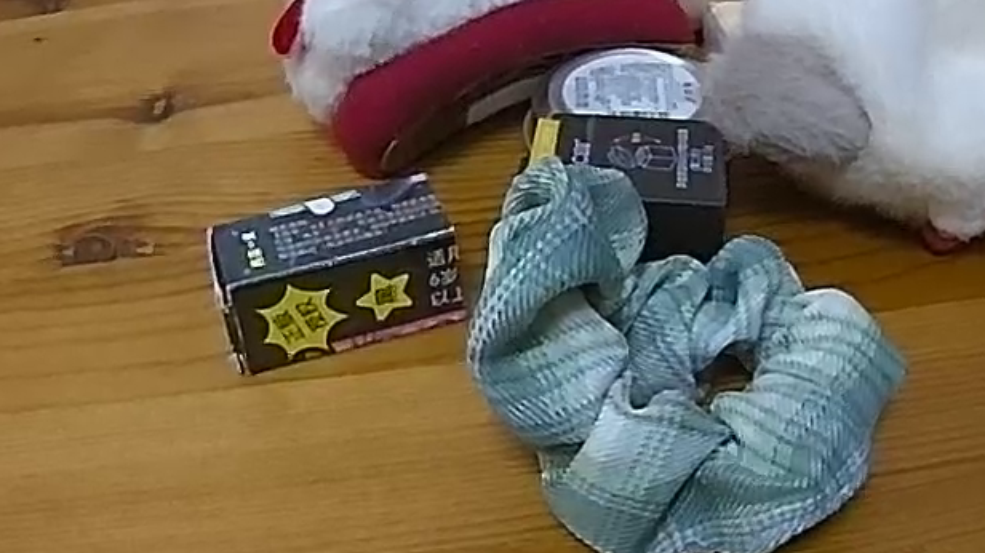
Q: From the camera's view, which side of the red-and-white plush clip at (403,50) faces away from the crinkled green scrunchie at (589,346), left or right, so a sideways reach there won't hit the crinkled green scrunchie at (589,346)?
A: left
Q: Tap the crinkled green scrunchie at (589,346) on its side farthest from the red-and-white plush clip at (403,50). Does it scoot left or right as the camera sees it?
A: left
